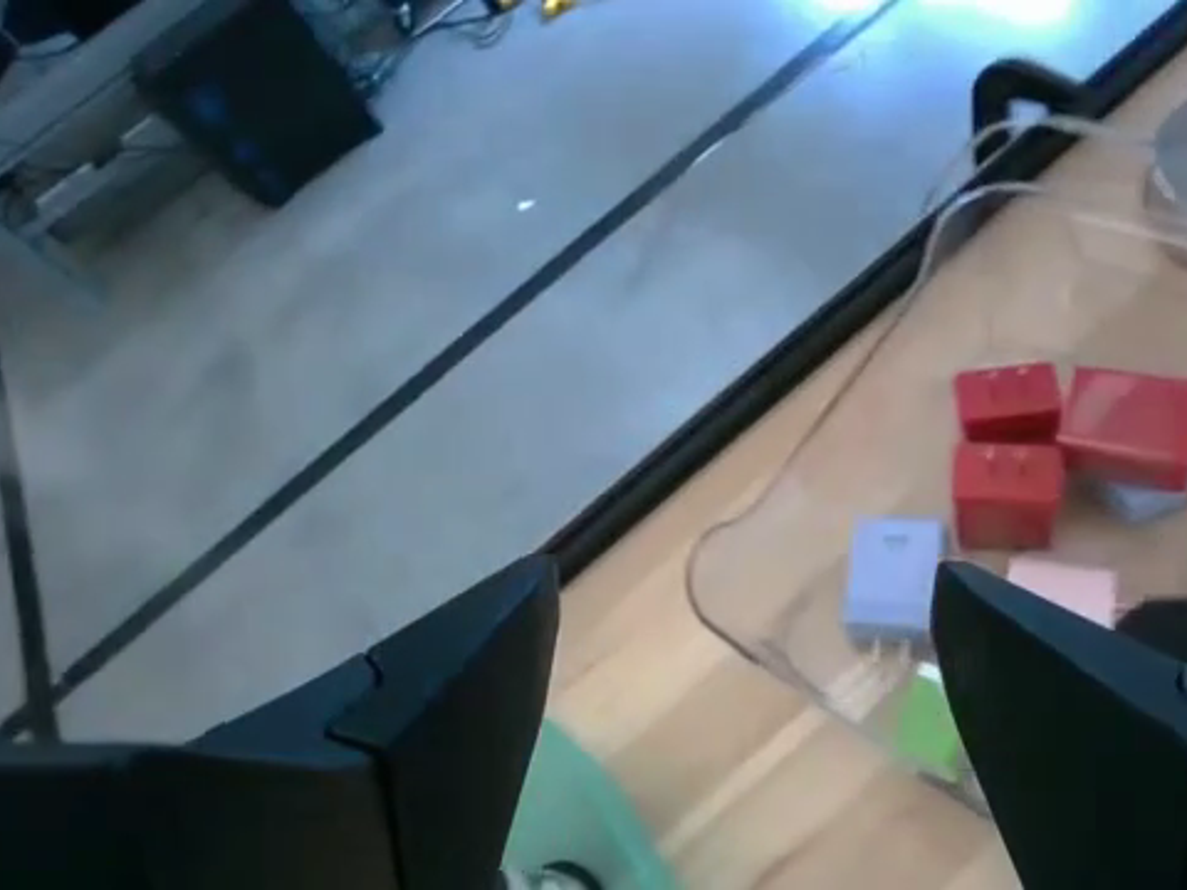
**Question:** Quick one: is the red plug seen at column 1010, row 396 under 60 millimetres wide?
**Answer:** Yes.

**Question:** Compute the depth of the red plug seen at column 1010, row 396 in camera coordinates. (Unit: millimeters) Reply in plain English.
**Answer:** 372 millimetres, roughly.

